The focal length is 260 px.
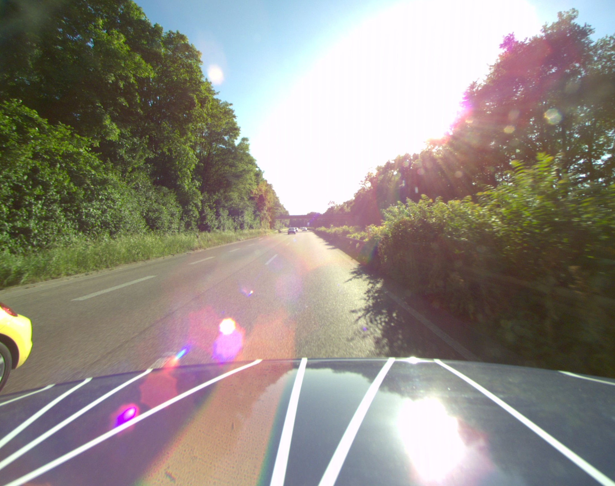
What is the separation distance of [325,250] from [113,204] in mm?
12961

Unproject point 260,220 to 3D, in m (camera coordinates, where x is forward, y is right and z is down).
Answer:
(62.86, -11.58, -5.72)

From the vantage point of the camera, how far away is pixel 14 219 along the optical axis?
949cm

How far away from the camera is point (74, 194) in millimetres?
12068

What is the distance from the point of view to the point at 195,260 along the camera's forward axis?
14.5 meters

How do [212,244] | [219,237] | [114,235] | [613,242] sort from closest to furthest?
1. [613,242]
2. [114,235]
3. [212,244]
4. [219,237]

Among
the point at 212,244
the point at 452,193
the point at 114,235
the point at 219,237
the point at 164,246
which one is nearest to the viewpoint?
the point at 114,235

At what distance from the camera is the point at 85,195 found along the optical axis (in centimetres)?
1241

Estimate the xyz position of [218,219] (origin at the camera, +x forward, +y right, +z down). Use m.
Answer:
(32.31, -11.30, -3.00)

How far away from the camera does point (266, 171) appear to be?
222 ft

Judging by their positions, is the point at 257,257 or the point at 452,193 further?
the point at 452,193

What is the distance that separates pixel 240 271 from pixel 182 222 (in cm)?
1667

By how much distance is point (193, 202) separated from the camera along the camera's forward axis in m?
26.2

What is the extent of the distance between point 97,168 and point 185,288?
478 inches

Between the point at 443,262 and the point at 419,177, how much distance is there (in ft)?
112

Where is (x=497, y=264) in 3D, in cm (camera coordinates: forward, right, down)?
(403, 293, 32)

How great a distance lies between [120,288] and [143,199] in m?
13.7

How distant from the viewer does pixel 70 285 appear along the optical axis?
8479mm

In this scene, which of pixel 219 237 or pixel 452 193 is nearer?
pixel 219 237

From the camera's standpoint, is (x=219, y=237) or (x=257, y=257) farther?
(x=219, y=237)

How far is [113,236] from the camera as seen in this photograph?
14274 millimetres

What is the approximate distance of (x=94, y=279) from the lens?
31.3 feet

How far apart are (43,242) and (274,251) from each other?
11503 millimetres
